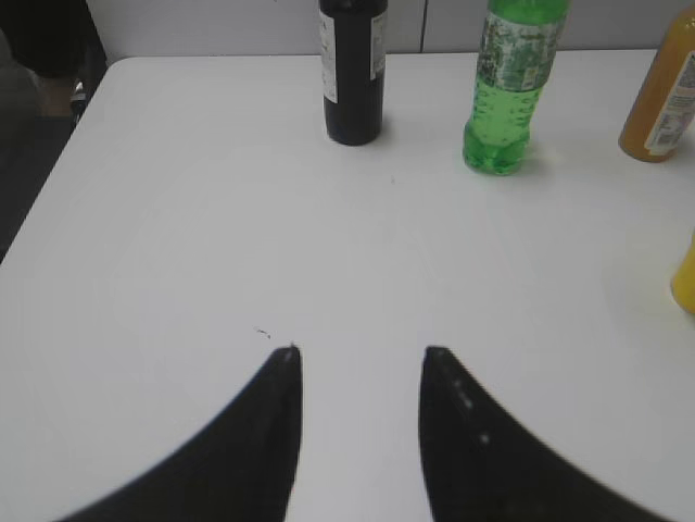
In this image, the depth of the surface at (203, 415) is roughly 33.4 cm.
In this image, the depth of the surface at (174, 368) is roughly 35.6 cm.
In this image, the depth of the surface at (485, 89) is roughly 43.9 cm.
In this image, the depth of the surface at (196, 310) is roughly 38.7 cm.
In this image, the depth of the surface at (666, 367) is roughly 36.5 cm.
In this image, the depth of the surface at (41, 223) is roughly 44.2 cm.
